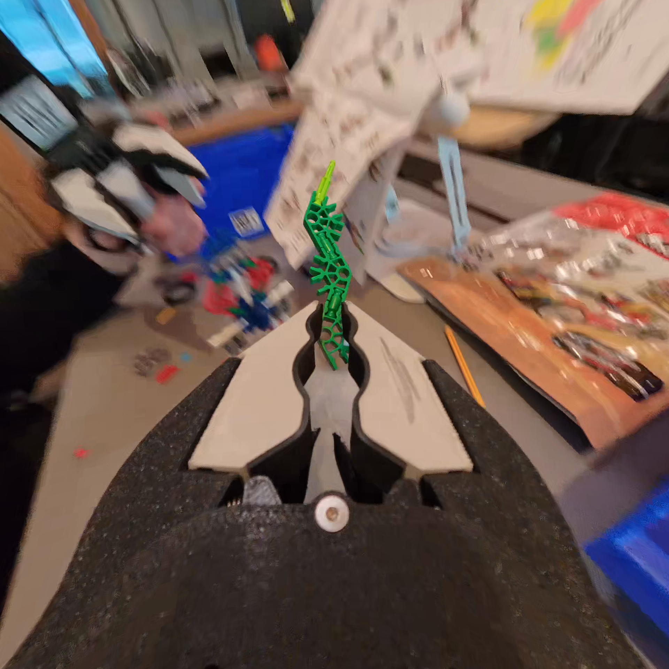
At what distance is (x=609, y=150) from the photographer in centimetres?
100.0

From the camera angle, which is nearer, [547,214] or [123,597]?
[123,597]

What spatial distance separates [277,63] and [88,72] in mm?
2672

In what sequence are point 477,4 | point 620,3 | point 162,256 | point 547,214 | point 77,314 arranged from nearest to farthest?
point 620,3 < point 477,4 < point 77,314 < point 547,214 < point 162,256

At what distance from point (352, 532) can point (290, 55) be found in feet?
10.195

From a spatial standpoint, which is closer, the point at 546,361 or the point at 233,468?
the point at 233,468

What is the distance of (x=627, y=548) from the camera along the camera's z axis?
119mm

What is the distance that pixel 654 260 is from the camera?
0.974ft

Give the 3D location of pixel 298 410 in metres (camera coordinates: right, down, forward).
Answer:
(-0.010, 0.021, 0.076)

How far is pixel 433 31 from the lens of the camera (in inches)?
9.21

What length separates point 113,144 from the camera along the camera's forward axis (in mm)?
232

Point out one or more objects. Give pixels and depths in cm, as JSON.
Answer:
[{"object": "brown board", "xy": [488, 321], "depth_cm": 25.5}, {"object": "model", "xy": [246, 293], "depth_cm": 22.1}]

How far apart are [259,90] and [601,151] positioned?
1286 millimetres

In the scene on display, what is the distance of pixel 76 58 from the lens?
12.981ft

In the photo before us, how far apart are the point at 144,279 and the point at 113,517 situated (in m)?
0.478

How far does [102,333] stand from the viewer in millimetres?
364

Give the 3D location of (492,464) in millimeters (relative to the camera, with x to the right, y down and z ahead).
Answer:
(36, 30, 64)

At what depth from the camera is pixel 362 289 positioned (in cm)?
34.9
